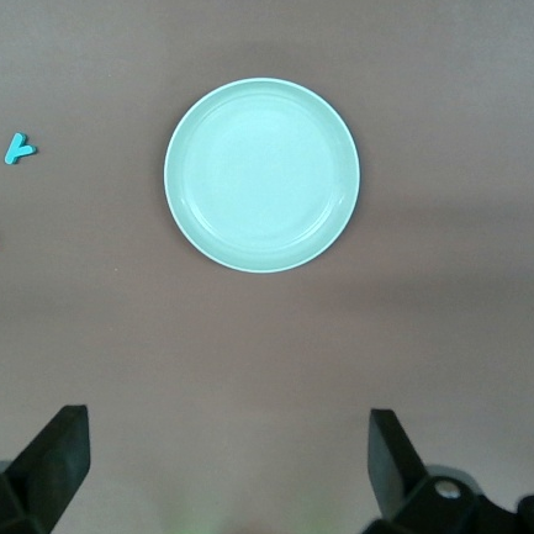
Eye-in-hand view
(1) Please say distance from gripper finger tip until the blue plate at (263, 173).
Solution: ~364 mm
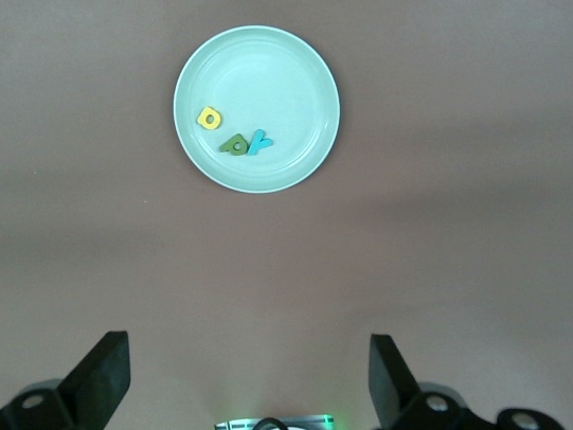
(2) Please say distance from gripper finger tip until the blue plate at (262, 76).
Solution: ~386 mm
